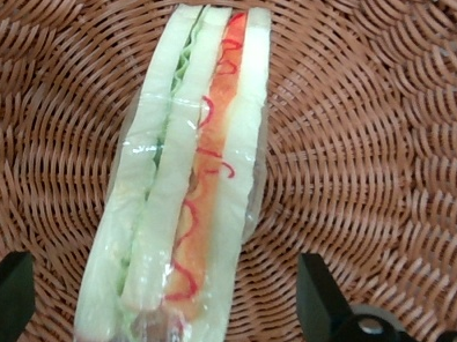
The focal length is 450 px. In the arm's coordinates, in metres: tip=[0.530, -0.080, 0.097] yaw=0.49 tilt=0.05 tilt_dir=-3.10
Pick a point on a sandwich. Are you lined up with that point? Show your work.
Sandwich: pixel (182, 193)
Going straight down, the gripper lands at: (168, 260)
Error right in the picture ~ 0.006 m
Error up in the picture ~ 0.028 m
Picture right, in the arm's axes = (cos(yaw), sin(yaw)) = (cos(0.49), sin(0.49)) = (0.882, 0.471)
Picture up, in the arm's axes = (-sin(yaw), cos(yaw)) = (-0.471, 0.882)
Move = error right * picture right + error up * picture up = 0.006 * (0.882, 0.471) + 0.028 * (-0.471, 0.882) = (-0.008, 0.028) m
Goal = tip + move = (0.530, -0.080) + (-0.008, 0.028) = (0.522, -0.052) m
Distance to move = sqrt((-0.008)**2 + 0.028**2) = 0.029 m
Lined up (within 0.02 m)? 0.029 >= 0.02, so no
